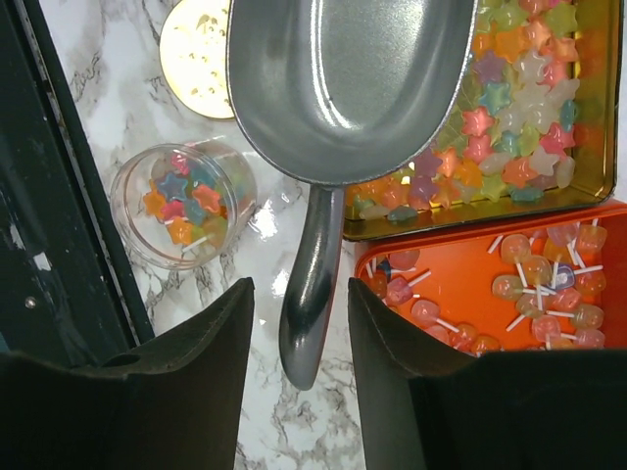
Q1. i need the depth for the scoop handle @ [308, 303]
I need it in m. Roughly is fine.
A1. 0.14 m

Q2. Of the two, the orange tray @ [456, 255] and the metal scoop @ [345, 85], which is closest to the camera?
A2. the metal scoop

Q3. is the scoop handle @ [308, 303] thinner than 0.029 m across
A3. yep

